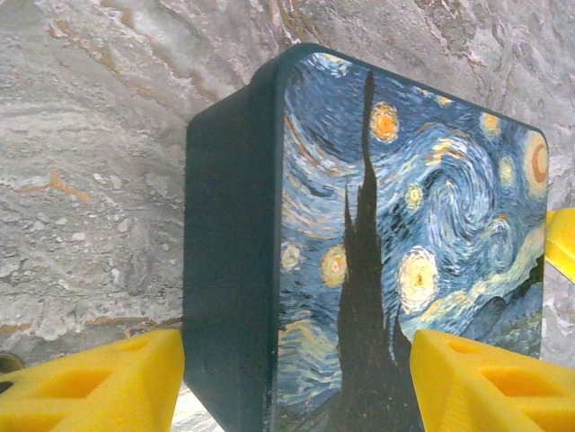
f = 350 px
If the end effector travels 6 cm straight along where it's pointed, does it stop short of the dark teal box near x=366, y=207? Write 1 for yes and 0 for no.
0

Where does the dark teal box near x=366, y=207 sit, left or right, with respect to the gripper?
For the dark teal box near x=366, y=207, it's right.

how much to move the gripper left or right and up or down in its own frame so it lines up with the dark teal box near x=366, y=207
You'd move 2.1 cm right and 2.8 cm up.

